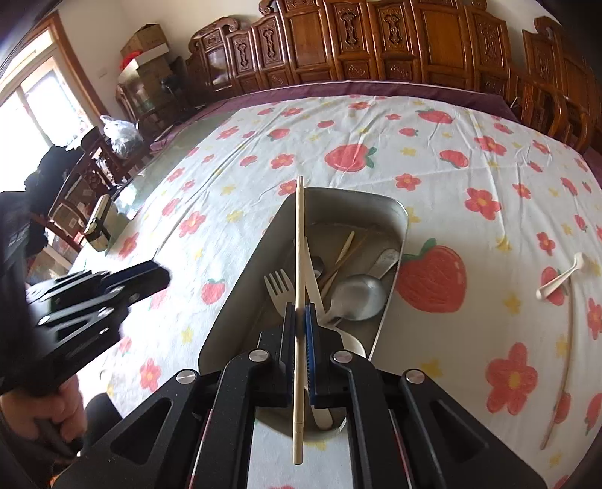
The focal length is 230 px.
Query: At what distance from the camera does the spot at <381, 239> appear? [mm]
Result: 232
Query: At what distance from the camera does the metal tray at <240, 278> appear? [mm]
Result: 189
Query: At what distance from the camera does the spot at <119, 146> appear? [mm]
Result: 1191
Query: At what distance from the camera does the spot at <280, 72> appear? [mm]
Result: 1042
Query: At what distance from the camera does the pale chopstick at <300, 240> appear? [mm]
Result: 146
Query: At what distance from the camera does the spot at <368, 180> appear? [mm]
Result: 292
